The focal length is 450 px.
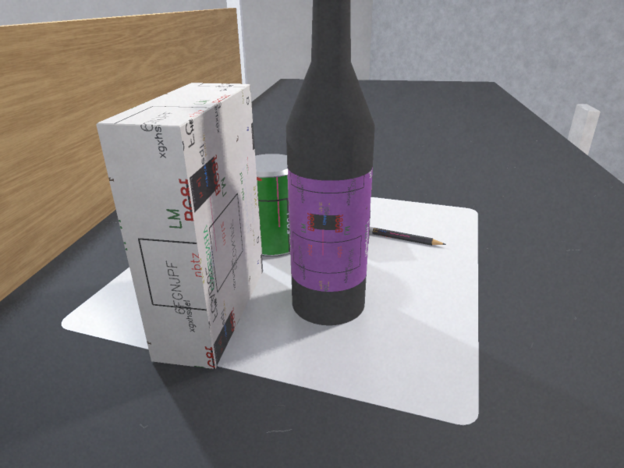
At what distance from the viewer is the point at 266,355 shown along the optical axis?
0.402 m

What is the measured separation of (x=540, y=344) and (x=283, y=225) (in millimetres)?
294

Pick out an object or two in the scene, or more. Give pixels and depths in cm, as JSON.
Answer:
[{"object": "pencil", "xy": [405, 236], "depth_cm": 58.3}, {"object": "box", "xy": [188, 215], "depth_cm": 31.9}]

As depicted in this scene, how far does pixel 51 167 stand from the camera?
0.769 metres

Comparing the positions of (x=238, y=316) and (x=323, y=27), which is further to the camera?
(x=238, y=316)

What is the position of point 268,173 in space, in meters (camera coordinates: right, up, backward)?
(-0.048, 0.068, -0.503)

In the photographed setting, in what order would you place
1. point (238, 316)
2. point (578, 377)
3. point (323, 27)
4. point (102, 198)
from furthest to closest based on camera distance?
point (102, 198) → point (238, 316) → point (578, 377) → point (323, 27)

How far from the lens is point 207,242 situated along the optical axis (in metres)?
0.350

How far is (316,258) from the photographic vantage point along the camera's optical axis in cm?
40.5

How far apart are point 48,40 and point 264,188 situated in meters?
0.524

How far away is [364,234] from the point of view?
0.410 metres

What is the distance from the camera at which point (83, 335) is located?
1.409 ft

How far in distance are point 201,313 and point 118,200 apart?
4.27 inches

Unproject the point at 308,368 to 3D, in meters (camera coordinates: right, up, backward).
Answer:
(-0.003, -0.116, -0.387)

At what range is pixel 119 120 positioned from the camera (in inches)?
11.95

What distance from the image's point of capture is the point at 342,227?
15.32 inches

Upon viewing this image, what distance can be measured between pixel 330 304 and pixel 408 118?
0.871m

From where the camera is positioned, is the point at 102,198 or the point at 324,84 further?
the point at 102,198
